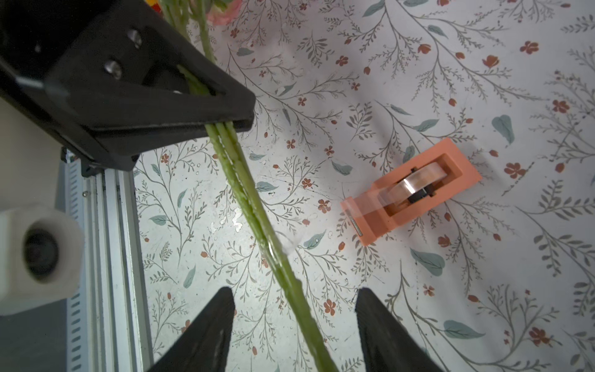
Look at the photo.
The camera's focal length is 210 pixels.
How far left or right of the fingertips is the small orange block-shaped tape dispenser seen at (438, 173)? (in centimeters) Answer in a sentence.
The left/right displacement of the small orange block-shaped tape dispenser seen at (438, 173) relative to the tool tip is 11.7 cm to the right.
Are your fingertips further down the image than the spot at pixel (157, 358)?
No.
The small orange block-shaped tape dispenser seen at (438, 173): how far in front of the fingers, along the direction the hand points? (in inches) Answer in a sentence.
The axial distance from the jaws to the small orange block-shaped tape dispenser seen at (438, 173) is 3.7 in.
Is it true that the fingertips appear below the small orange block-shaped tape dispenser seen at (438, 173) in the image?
Yes.
